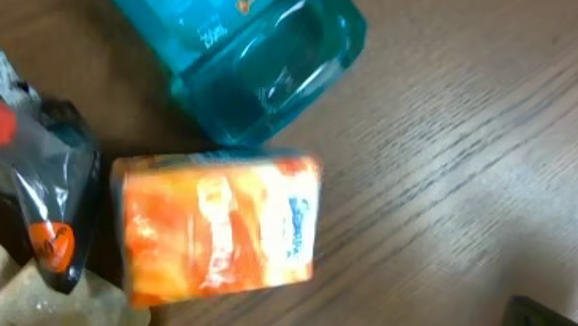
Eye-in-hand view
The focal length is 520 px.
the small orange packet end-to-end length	8cm
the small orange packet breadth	5cm
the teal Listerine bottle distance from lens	19cm
